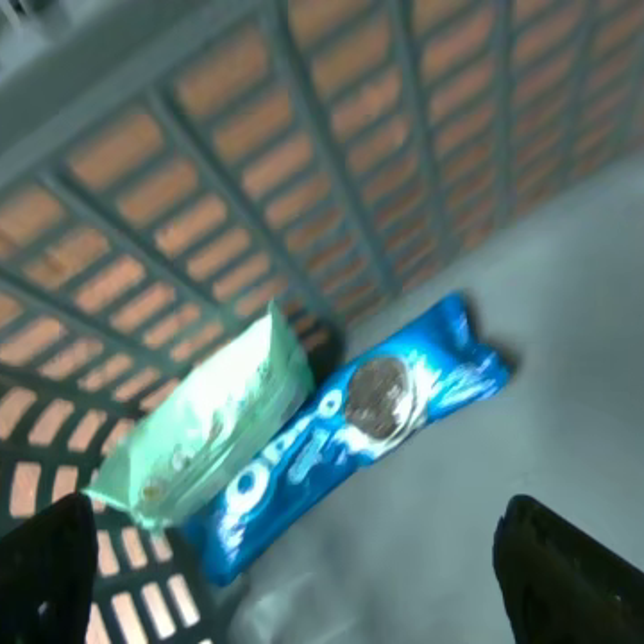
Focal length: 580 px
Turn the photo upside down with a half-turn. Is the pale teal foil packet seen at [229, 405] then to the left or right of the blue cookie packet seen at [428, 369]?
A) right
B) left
A)

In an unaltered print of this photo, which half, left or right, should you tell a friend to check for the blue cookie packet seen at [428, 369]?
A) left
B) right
B)

